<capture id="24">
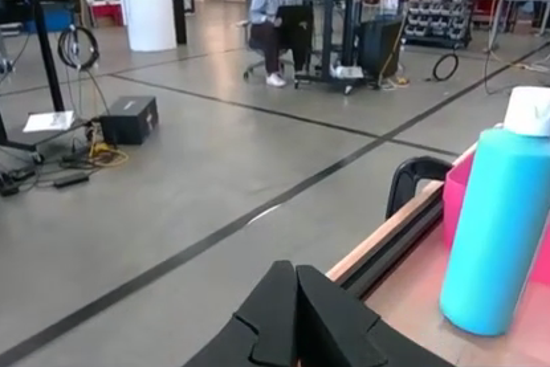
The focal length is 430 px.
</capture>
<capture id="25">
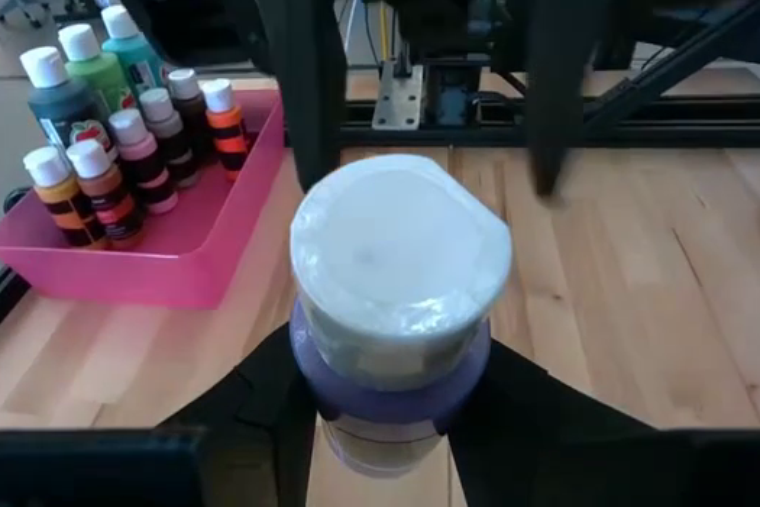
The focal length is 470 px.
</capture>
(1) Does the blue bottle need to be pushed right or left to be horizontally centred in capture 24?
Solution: left
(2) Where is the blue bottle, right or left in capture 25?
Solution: left
